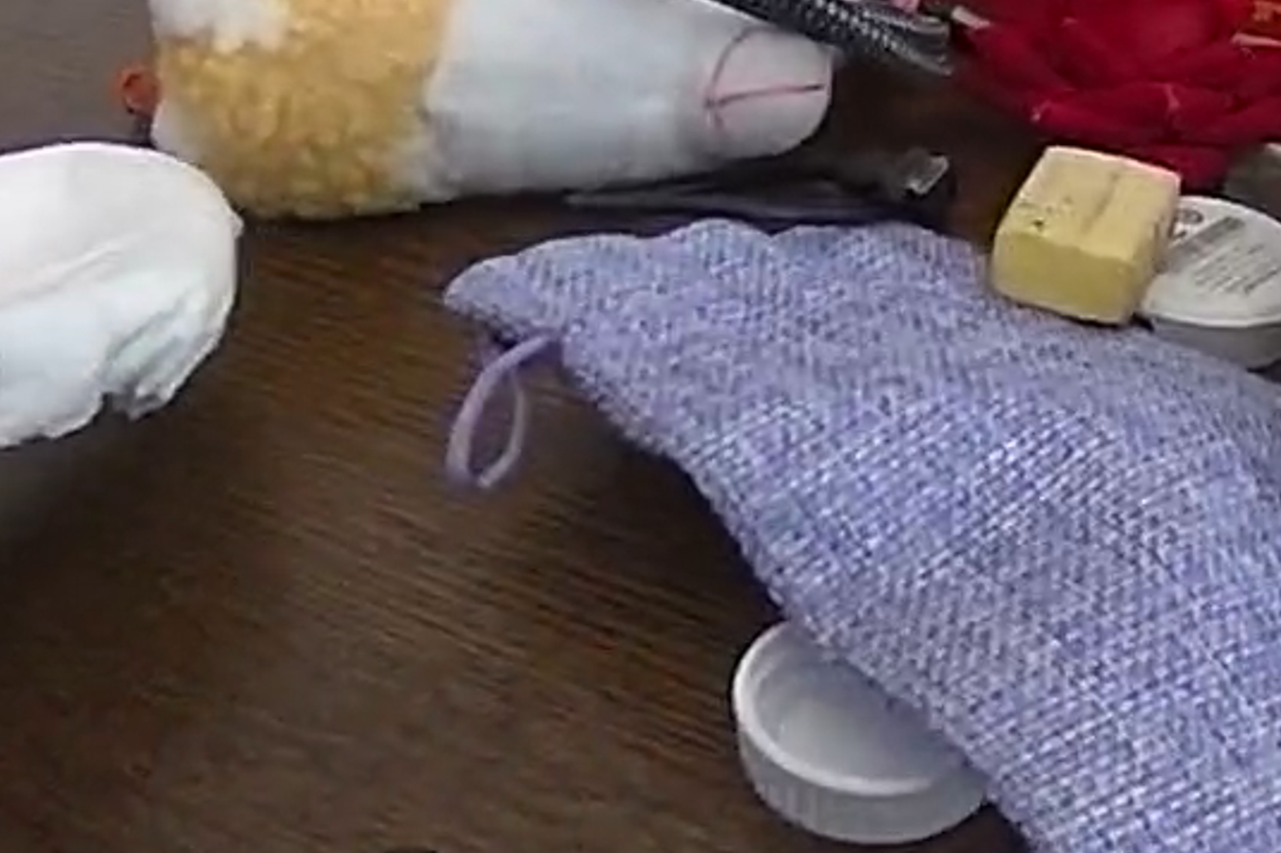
- Pushing it away from the image centre, which direction does the purple cloth pouch go: right or left? Return JSON.
- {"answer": "right"}
- In pixel coordinates with the origin at the top-left and y increasing downward, which has the larger y value: the white cap at 847,706 or the purple cloth pouch? Return JSON.
- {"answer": "the white cap"}
- If you counted objects on each side of the photo's vertical midline, which side's count, left or right, would include the purple cloth pouch? Return JSON.
- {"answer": "right"}
- Seen by the camera, which item is not farther right, the white cap at 847,706 or the red fabric flower at 1145,51? Return JSON.
- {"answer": "the white cap"}
- A robot ignoring depth compares the image sizes of the white cap at 847,706 and the red fabric flower at 1145,51. Would it underestimate or overestimate the true size of the red fabric flower at 1145,51 relative to the white cap at 847,706? Return JSON.
- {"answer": "underestimate"}
